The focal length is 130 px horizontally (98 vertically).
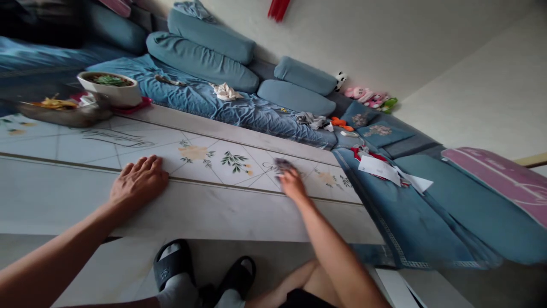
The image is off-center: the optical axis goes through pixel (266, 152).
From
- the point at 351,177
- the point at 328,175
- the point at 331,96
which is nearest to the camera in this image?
the point at 328,175

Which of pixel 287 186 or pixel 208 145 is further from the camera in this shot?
pixel 208 145

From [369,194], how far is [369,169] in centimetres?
25.8

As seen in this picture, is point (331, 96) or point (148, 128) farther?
point (331, 96)

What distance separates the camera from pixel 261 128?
1.046m

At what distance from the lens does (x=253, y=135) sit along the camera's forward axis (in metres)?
0.692

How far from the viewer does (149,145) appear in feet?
1.455

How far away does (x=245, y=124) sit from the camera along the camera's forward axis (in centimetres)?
100.3

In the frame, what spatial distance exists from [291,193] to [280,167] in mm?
157

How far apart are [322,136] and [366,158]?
414 mm

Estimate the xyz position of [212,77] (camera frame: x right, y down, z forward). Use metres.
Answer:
(-0.467, -0.856, 1.142)

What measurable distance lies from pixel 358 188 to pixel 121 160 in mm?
1220

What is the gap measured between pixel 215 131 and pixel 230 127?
0.089 metres

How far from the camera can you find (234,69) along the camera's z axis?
3.738 feet

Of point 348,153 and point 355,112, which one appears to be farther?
point 355,112

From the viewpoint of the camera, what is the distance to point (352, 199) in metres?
0.597

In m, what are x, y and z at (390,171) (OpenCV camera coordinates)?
(0.954, 0.185, 1.027)

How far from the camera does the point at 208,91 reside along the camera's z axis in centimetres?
102.0

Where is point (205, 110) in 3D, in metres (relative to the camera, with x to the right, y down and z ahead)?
(-0.425, -0.391, 0.913)

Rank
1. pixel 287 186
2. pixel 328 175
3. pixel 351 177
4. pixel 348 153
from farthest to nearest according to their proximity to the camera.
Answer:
pixel 348 153
pixel 351 177
pixel 328 175
pixel 287 186

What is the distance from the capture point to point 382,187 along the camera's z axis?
0.896 m

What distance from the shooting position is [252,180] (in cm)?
47.9

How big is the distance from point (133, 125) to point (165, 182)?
0.340m
